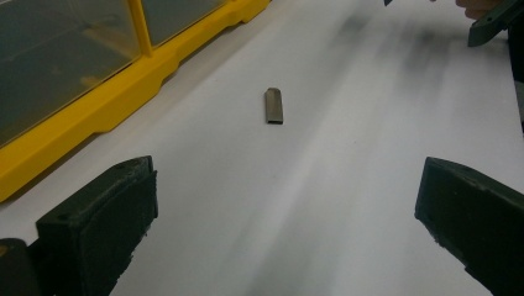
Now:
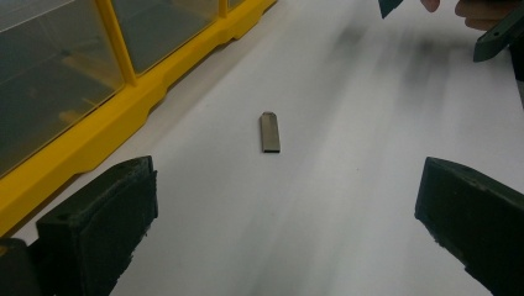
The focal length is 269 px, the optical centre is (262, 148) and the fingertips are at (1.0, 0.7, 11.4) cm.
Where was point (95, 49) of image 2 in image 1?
[113, 25]
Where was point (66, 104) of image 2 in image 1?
[86, 70]
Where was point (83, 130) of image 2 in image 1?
[102, 93]
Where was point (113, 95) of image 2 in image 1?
[130, 64]
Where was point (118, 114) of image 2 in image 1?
[134, 80]
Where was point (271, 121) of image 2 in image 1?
[276, 96]
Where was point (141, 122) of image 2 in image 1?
[156, 90]
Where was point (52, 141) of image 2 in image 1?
[73, 102]
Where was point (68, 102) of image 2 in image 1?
[89, 69]
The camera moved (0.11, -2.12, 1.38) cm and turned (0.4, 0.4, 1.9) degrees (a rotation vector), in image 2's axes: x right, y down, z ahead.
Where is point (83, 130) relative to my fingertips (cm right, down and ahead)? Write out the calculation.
Match in image 1: (102, 93)
Lens distortion: small
With the camera's turn undone = (102, 93) rotated by (-0.4, -0.4, -1.9) degrees = (98, 100)
Shift in y = 100 − 130 = -30 px
Pixels from centre = 100 − 148 = -48 px
Depth = (focal length × move down − pixels from centre × move ahead) ÷ shift = (269 × (-2.12) − (-48) × 1.38) ÷ (-30) = (-570.28 − (-66.24)) ÷ (-30) = -504.04 ÷ (-30) = 16.8 cm
Right of the camera = (x − centre x) × depth ÷ focal length = (83 − 262) × 16.8 ÷ 269 = -11.2 cm
Down from the camera = (y − centre y) × depth ÷ focal length = (130 − 148) × 16.8 ÷ 269 = -1.1 cm
Offset = (right, down, depth) − fingertips = (-11.2, -1.1, 16.8) − (1.0, 0.7, 11.4) = (-12.2, -1.8, 5.4) cm
Between the fingers? no
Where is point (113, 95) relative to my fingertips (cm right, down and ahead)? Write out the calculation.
Match in image 1: (130, 64)
Lens distortion: small
With the camera's turn undone = (130, 64) rotated by (-0.4, -0.4, -1.9) degrees = (125, 70)
Shift in y = 70 − 95 = -25 px
Pixels from centre = 70 − 148 = -78 px
Depth = (focal length × move down − pixels from centre × move ahead) ÷ shift = (269 × (-2.12) − (-78) × 1.38) ÷ (-25) = (-570.28 − (-107.64)) ÷ (-25) = -462.64 ÷ (-25) = 18.5 cm
Right of the camera = (x − centre x) × depth ÷ focal length = (113 − 262) × 18.5 ÷ 269 = -10.2 cm
Down from the camera = (y − centre y) × depth ÷ focal length = (95 − 148) × 18.5 ÷ 269 = -3.6 cm
Offset = (right, down, depth) − fingertips = (-10.2, -3.6, 18.5) − (1.0, 0.7, 11.4) = (-11.2, -4.3, 7.1) cm
Between the fingers? no
